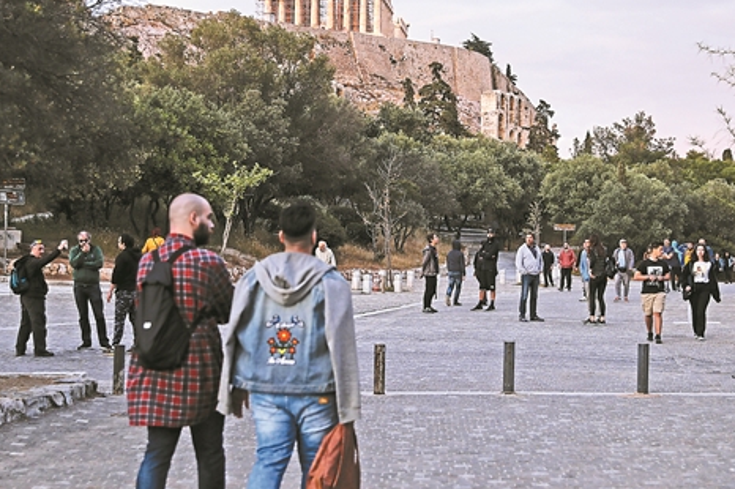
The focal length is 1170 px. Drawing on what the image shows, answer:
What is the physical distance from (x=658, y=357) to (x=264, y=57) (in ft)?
159

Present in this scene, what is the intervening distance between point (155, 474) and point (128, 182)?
3562cm

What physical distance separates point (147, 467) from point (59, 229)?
40917 mm

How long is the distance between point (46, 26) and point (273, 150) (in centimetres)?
4378

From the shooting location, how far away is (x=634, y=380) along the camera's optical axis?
44.6 ft

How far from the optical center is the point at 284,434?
535 cm

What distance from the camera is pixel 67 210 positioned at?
4674cm

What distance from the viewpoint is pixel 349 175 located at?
6338cm

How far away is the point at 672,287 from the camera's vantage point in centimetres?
4394

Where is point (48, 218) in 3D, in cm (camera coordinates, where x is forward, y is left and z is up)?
(4758, 1283, 105)

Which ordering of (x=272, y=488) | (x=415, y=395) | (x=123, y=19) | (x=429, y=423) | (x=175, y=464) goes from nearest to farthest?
1. (x=272, y=488)
2. (x=175, y=464)
3. (x=429, y=423)
4. (x=415, y=395)
5. (x=123, y=19)

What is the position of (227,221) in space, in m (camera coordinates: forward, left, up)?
(46.92, 5.55, 0.91)

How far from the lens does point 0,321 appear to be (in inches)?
847

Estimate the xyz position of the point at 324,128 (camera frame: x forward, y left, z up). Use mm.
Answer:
(61021, 2248, 6018)

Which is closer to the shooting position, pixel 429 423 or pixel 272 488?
pixel 272 488

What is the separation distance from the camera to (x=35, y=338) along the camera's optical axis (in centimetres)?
1540

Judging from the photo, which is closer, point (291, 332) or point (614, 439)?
point (291, 332)

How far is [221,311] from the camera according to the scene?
5719 mm

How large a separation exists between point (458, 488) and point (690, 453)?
7.63 ft

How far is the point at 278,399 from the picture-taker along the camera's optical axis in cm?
535

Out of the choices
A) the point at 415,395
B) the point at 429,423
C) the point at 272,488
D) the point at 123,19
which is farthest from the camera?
the point at 123,19

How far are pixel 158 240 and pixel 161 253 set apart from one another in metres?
9.44

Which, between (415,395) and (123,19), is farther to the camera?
(123,19)
